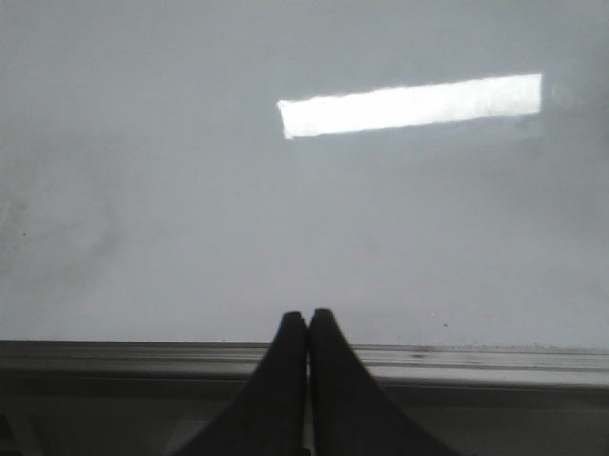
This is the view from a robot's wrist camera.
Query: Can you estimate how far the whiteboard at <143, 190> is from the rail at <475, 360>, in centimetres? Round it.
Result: 23 centimeters
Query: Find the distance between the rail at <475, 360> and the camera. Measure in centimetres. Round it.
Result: 25 centimeters
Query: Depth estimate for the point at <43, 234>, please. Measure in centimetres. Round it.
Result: 31 centimeters
